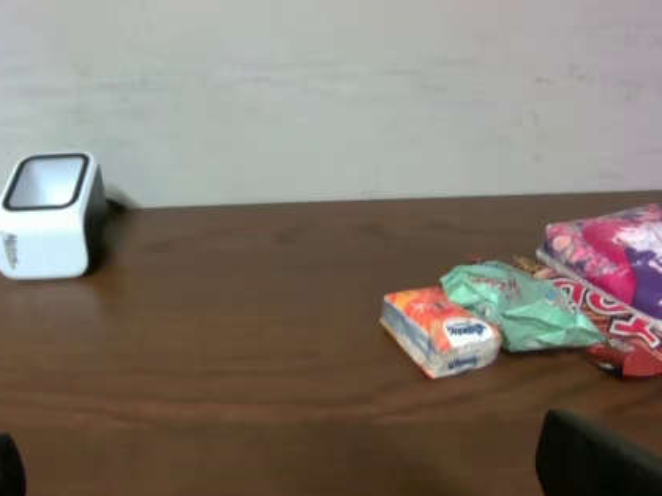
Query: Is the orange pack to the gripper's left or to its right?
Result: right
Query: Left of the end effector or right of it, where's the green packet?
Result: right
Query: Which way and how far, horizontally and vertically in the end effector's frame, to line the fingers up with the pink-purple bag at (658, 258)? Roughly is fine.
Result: 28 cm right, then 6 cm down
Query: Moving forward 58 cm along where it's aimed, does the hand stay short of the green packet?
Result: no
